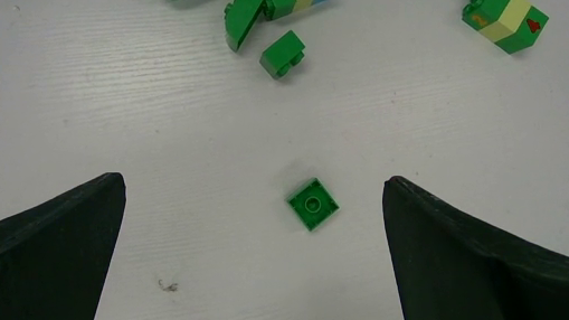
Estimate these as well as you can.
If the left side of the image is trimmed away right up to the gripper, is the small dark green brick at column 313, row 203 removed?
No.
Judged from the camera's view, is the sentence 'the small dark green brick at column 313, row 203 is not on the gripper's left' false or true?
True.
